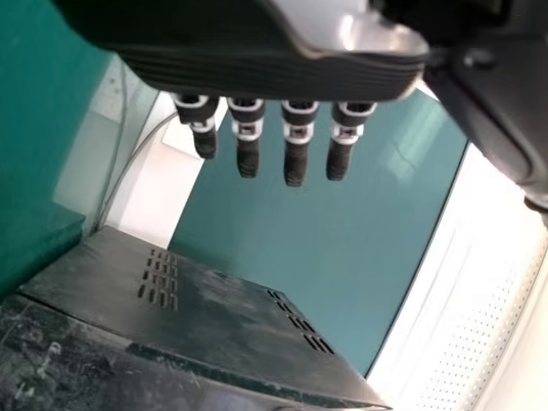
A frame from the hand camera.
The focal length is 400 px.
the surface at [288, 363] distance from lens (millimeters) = 306
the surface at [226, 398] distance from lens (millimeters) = 217
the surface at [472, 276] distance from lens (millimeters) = 818
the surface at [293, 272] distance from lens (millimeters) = 719
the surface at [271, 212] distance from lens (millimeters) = 694
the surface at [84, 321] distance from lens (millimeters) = 226
